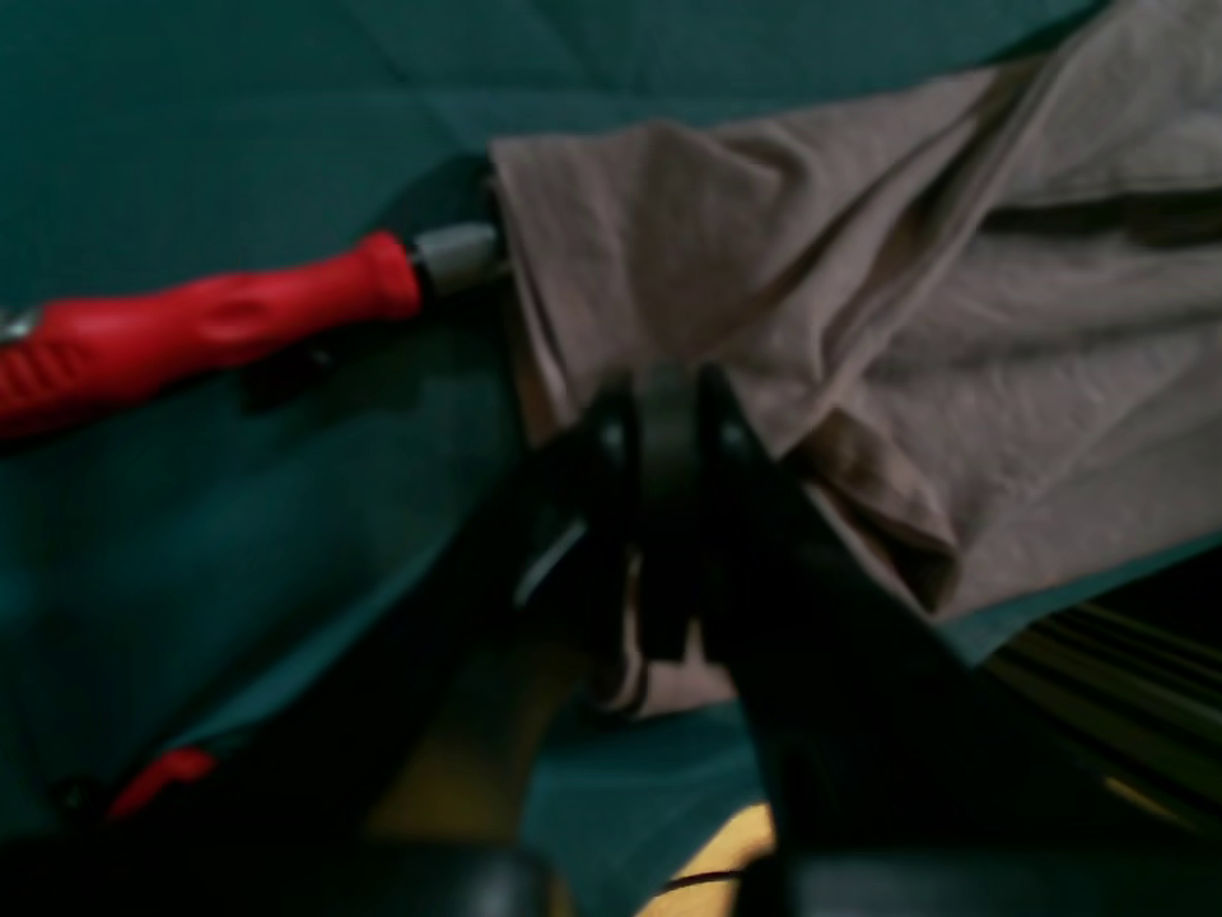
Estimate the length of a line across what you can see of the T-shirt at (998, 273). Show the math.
Physical size ≈ 16.0 cm
Opposite edges: (953, 75), (1068, 579)
Size in the image = √((1068 - 953)² + (579 - 75)²) = 517 px
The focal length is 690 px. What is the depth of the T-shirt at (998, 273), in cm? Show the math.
Distance from the camera = focal length · physical size / size in the image = 690 · 16.0 / 517 = 21.4 cm
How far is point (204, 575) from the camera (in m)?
0.139
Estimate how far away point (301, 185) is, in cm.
13.4
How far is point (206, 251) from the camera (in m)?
0.129
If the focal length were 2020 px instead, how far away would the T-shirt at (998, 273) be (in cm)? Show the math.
Distance from the camera = focal length · physical size / size in the image = 2020 · 16.0 / 517 = 62.5 cm
